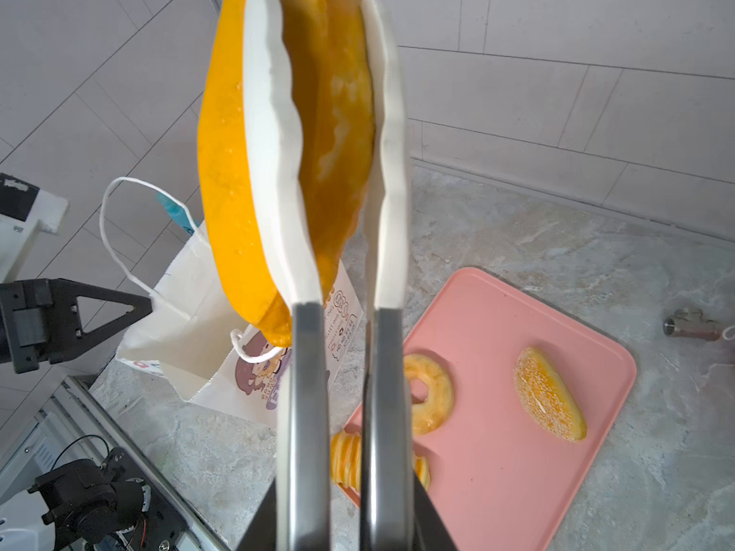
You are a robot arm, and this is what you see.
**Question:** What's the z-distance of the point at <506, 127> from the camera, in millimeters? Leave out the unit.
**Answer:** 569

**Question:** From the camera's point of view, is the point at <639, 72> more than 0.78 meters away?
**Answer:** No.

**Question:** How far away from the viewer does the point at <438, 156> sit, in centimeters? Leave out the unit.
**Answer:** 68.7

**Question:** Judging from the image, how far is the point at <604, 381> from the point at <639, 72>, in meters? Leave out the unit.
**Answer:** 0.364

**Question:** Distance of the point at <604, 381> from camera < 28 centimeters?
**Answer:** No.

